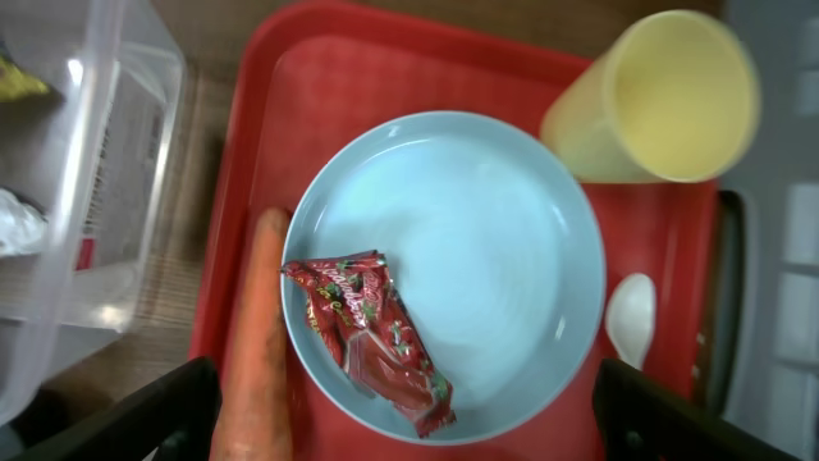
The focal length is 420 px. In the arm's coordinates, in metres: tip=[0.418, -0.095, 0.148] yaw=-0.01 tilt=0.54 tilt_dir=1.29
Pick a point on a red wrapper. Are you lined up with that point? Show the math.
Red wrapper: pixel (373, 338)
Spot straight below the gripper: (370, 309)
Offset right in the picture ≈ 0.002 m
Offset up in the picture ≈ -0.016 m
Picture right, in the arm's axes = (cos(yaw), sin(yaw)) = (cos(-0.01), sin(-0.01)) = (1.000, -0.010)
Picture up, in the arm's axes = (-sin(yaw), cos(yaw)) = (0.010, 1.000)
Move = offset right * picture right + offset up * picture up = 0.002 * (1.000, -0.010) + (-0.016) * (0.010, 1.000) = (0.002, -0.016) m
New position = tip + move = (0.418, -0.095) + (0.002, -0.016) = (0.420, -0.111) m
Distance to move = sqrt(0.002^2 + (-0.016)^2) = 0.016 m
Lined up (within 0.02 m)? 0.016 < 0.02, so yes
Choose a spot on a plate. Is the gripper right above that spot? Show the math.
Plate: pixel (499, 258)
Spot straight below the gripper: (370, 309)
Offset right in the picture ≈ 0.080 m
Offset up in the picture ≈ 0.029 m
Picture right, in the arm's axes = (cos(yaw), sin(yaw)) = (cos(-0.01), sin(-0.01)) = (1.000, -0.010)
Picture up, in the arm's axes = (-sin(yaw), cos(yaw)) = (0.010, 1.000)
Move = offset right * picture right + offset up * picture up = 0.080 * (1.000, -0.010) + 0.029 * (0.010, 1.000) = (0.080, 0.028) m
New position = tip + move = (0.418, -0.095) + (0.080, 0.028) = (0.498, -0.067) m
Distance to move = sqrt(0.080^2 + 0.028^2) = 0.085 m
Lined up (within 0.02 m)? 0.085 >= 0.02, so no
